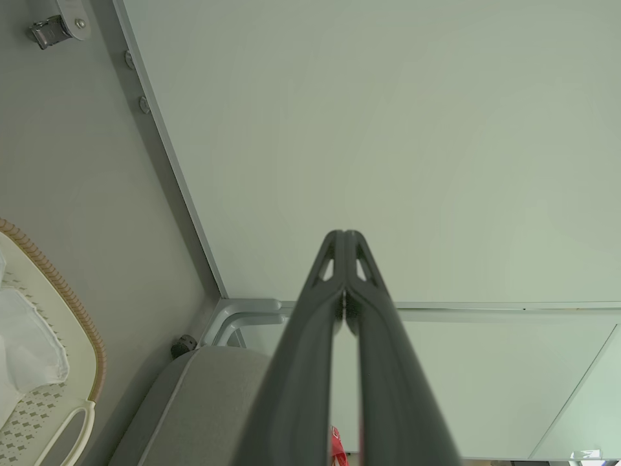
1. I'd like the distance from the camera to the seat located at <211, 401>.
64.4 cm
2. how far is the basket located at <82, 323> from the seat located at <211, 401> in real life
32.1 cm
3. Which of the spot at <268, 237> and the basket located at <82, 323> is the camera farther from?
the spot at <268, 237>
4. How far is the spot at <41, 451> away from the spot at <61, 386>?
7.8 cm
5. Depth of the spot at <473, 384> from the viewer?
100.4 cm
6. Camera distance of the spot at <61, 386>?
43.7 cm
